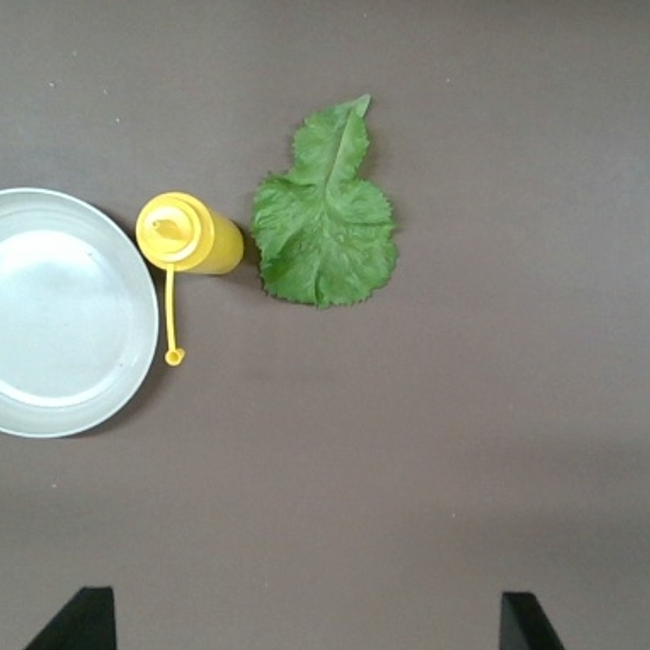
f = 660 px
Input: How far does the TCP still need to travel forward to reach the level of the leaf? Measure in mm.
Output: Still 381 mm.
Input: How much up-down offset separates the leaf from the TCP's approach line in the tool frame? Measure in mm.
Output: 134 mm up.
